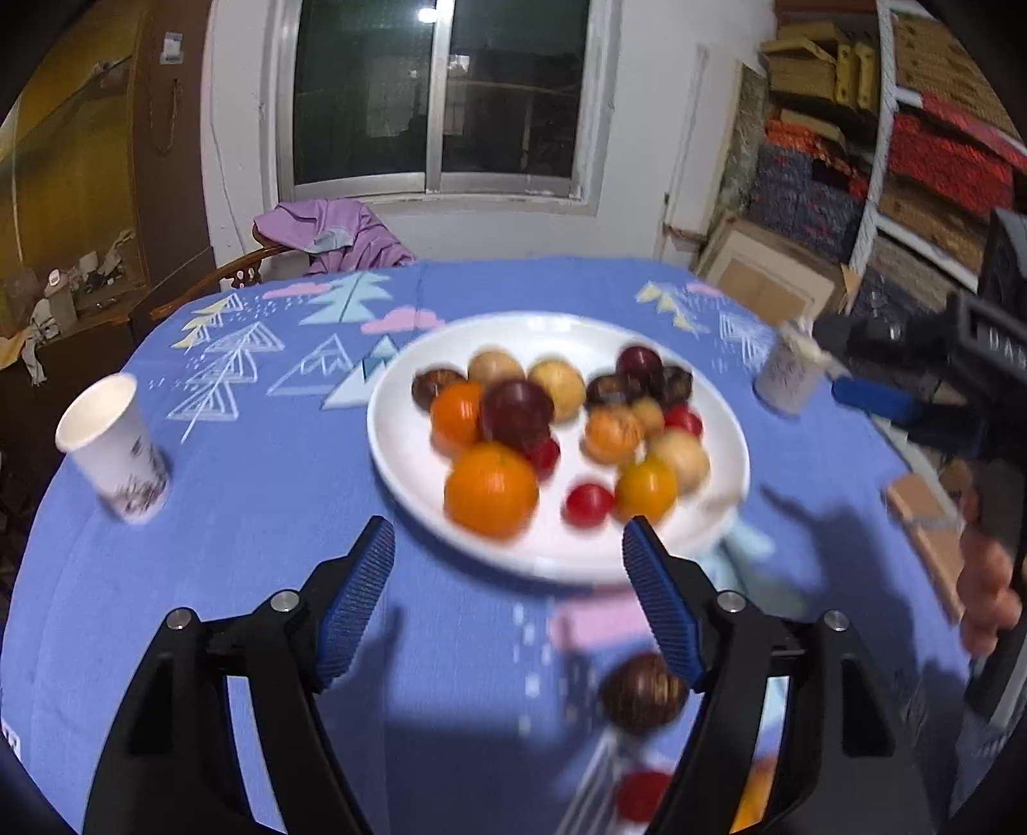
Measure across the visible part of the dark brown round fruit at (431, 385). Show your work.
Physical span ≈ 3.5 cm
Endpoints: (414, 400), (453, 368)
Apparent span = √((453 − 414)² + (400 − 368)²) = 50 px
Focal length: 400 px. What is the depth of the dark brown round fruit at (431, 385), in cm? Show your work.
Depth = focal length × physical span ÷ apparent span = 400 × 3.5 ÷ 50 = 28.0 cm
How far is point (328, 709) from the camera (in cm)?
13.0
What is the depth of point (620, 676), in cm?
14.4
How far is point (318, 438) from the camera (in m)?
0.259
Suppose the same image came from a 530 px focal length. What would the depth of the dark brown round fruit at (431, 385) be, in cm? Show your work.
Depth = focal length × physical span ÷ apparent span = 530 × 3.5 ÷ 50 = 37.1 cm
